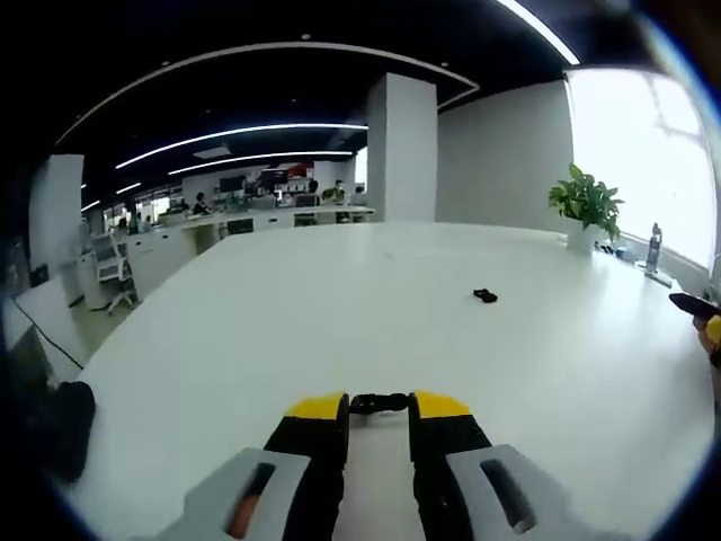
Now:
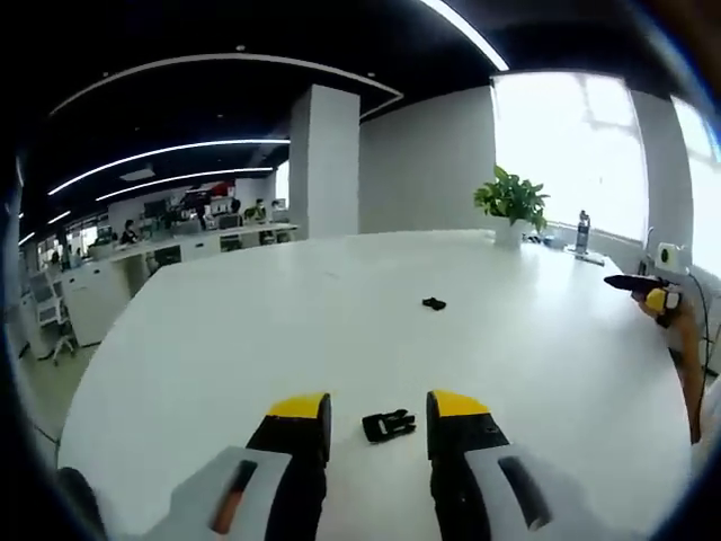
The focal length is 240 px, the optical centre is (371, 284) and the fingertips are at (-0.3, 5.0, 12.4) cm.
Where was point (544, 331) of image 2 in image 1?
[599, 348]
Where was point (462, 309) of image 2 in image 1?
[515, 307]
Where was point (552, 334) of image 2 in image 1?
[607, 352]
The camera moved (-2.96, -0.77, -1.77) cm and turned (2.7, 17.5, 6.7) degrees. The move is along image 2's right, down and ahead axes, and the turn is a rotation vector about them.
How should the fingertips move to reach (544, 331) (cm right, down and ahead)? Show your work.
Match in image 1: (599, 348)
Lens distortion: too large to triangulate
Depth ≈ 23.0 cm
Right of the camera ≈ 20.9 cm
Down from the camera ≈ 5.7 cm
From the fingertips = (right, down, depth) − fingertips = (20.9, 5.7, 23.0) − (-0.3, 5.0, 12.4) = (21.2, 0.7, 10.6) cm
Would closing now pinch that exact spot? no
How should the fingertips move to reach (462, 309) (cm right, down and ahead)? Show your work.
Match in image 1: (515, 307)
Lens distortion: too large to triangulate
Depth ≈ 30.5 cm
Right of the camera ≈ 12.2 cm
Down from the camera ≈ 3.3 cm
From the fingertips = (right, down, depth) − fingertips = (12.2, 3.3, 30.5) − (-0.3, 5.0, 12.4) = (12.5, -1.7, 18.1) cm
Would closing now pinch that exact spot? no
